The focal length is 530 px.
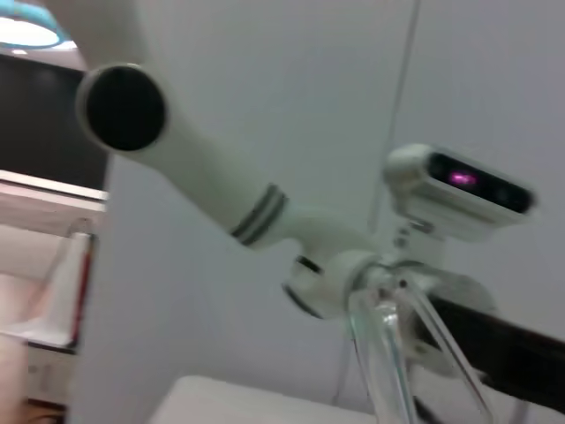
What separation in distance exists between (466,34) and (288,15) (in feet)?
0.789

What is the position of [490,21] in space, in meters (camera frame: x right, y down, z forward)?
(0.269, -0.257, 0.720)

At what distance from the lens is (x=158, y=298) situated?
2.538ft

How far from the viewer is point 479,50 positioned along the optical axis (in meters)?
0.724

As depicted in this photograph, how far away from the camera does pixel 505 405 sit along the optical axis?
0.758 meters

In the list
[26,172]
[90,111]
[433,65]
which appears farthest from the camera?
[26,172]

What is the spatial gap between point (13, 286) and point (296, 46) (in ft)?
8.102

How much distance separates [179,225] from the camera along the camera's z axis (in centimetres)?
76.3

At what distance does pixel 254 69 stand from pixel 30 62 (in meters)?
4.019

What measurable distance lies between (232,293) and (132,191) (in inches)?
8.03

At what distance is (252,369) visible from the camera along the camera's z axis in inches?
30.47

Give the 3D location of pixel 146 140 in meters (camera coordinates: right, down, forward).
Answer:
(-0.097, -0.050, 0.366)

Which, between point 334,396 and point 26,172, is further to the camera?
point 26,172

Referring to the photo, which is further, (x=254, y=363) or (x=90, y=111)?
(x=254, y=363)

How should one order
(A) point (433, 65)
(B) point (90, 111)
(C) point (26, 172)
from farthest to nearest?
1. (C) point (26, 172)
2. (A) point (433, 65)
3. (B) point (90, 111)

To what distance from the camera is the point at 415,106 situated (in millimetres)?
732

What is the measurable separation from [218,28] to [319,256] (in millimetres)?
437

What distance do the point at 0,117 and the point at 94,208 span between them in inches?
39.61

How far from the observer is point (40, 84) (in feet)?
13.596

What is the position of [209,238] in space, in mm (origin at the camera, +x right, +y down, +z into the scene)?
(-112, 35, 762)

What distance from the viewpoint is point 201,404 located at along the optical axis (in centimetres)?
67.2

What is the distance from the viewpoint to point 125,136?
36.3 centimetres

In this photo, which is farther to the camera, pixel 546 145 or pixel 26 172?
pixel 26 172
